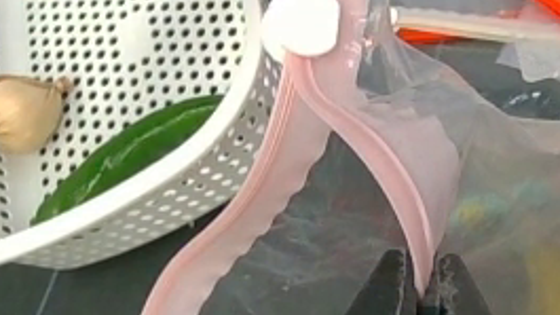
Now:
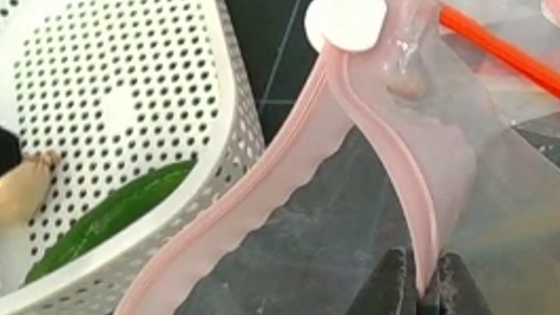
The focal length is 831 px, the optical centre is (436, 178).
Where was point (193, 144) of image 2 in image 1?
[213, 78]
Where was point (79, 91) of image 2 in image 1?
[93, 15]
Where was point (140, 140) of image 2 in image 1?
[157, 71]
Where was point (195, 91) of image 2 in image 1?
[216, 22]
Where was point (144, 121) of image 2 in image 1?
[162, 51]
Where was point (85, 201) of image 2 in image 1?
[99, 133]
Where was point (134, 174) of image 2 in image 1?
[150, 107]
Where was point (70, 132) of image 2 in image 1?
[83, 58]
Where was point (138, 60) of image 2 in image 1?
out of view
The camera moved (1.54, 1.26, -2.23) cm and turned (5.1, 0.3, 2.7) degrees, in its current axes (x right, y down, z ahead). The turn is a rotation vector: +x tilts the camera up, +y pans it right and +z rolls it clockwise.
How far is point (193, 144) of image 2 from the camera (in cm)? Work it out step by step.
Same point in image 1: (213, 78)
Lens distortion: small
Corrected for the turn = (213, 78) rotated by (-5.1, -0.3, -2.7) degrees = (207, 163)
Disparity in y = 163 - 144 = 19 px
Pixels from centre = 163 - 178 = -15 px
Depth = (focal length * move down - pixels from centre * move ahead) / disparity = (831 * 1.26 - (-15) * (-2.23)) / 19 = (1047.06 - 33.45) / 19 = 1013.61 / 19 = 53.3 cm
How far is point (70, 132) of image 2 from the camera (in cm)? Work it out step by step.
Same point in image 1: (83, 58)
Lens distortion: small
Corrected for the turn = (83, 58) rotated by (-5.1, -0.3, -2.7) degrees = (77, 149)
Disparity in y = 149 - 132 = 17 px
Pixels from centre = 149 - 178 = -29 px
Depth = (focal length * move down - pixels from centre * move ahead) / disparity = (831 * 1.26 - (-29) * (-2.23)) / 17 = (1047.06 - 64.67) / 17 = 982.39 / 17 = 57.8 cm
